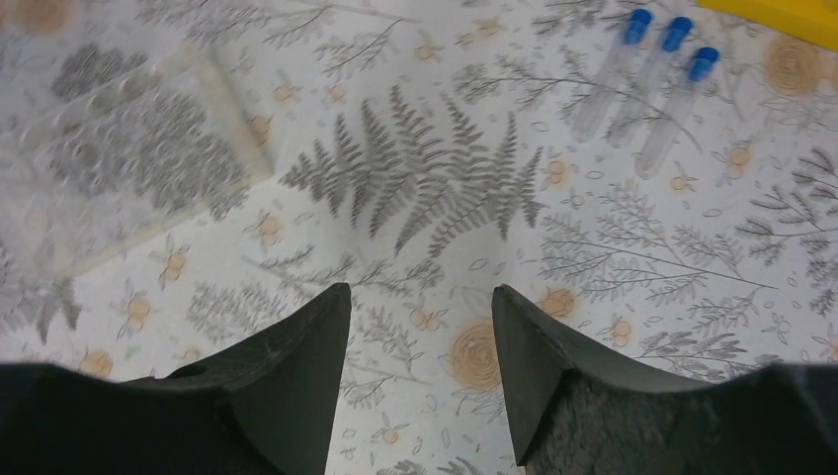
[INFO] required lateral move for the blue cap at x=635, y=39: Right
[INFO] the floral table cover at x=438, y=197 left/right from fingers: Right 1.0 cm
[INFO] depth reading for the blue cap at x=635, y=39: 25.8 cm
[INFO] the floral table cover at x=438, y=197 camera depth: 26.1 cm
